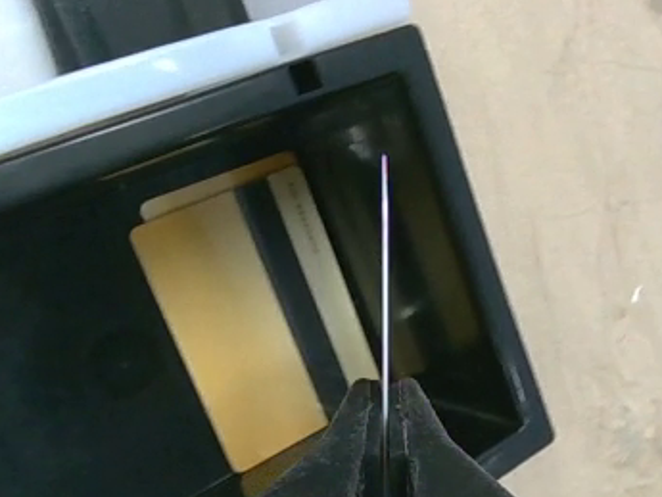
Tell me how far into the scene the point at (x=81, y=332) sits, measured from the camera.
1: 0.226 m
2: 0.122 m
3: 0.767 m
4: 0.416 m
1: 0.226 m
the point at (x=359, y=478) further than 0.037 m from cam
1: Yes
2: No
1: Yes
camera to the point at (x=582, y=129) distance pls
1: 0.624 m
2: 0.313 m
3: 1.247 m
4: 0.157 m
2: 0.313 m
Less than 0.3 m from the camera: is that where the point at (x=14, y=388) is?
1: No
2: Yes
2: Yes
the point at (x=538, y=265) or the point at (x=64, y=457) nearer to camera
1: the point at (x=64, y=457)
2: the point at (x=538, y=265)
1: the point at (x=64, y=457)
